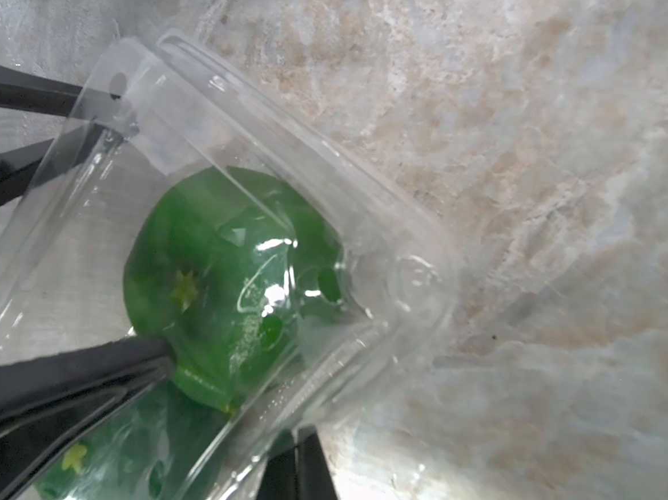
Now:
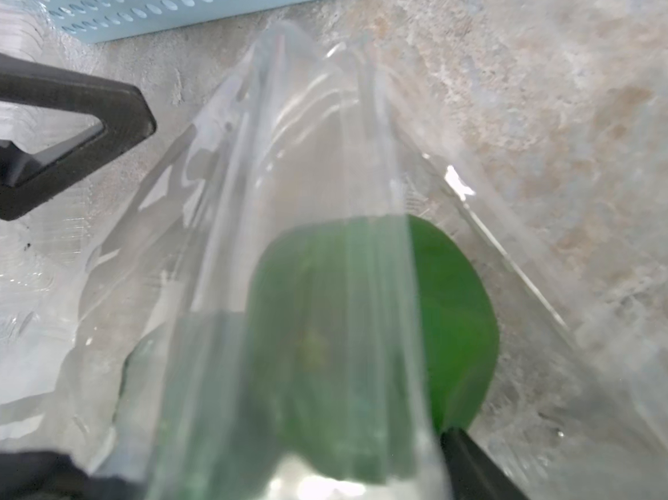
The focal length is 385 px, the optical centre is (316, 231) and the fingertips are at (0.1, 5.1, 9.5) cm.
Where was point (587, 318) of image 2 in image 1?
[518, 234]
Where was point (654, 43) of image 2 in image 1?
out of view
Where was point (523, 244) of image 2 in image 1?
[462, 172]
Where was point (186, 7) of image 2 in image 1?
out of view
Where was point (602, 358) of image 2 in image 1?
[531, 269]
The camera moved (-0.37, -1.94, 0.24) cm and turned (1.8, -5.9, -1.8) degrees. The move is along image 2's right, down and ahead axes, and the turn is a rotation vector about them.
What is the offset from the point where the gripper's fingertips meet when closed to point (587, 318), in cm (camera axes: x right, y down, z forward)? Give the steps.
Match in image 1: (518, 234)
Lens distortion: small, but non-square pixels can throw off triangulation
Depth: about 12.9 cm
Right of the camera = (x - centre x) * depth / focal length = (587 - 316) * 12.9 / 385 = 9.1 cm
Down from the camera = (y - centre y) * depth / focal length = (318 - 231) * 12.9 / 385 = 2.9 cm
From the fingertips = (right, down, depth) - fingertips = (9.1, 2.9, 12.9) - (0.1, 5.1, 9.5) = (9.0, -2.2, 3.4) cm
Is that point where the fingertips would close? no
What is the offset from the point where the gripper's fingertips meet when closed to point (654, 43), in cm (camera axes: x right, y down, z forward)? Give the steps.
Match in image 1: out of view, so can't triangulate
Depth: about 13.0 cm
Right of the camera: about 11.5 cm
Down from the camera: about -6.0 cm
From the fingertips = (right, down, depth) - fingertips = (11.5, -6.0, 13.0) - (0.1, 5.1, 9.5) = (11.4, -11.1, 3.5) cm
Is that point where the fingertips would close? no
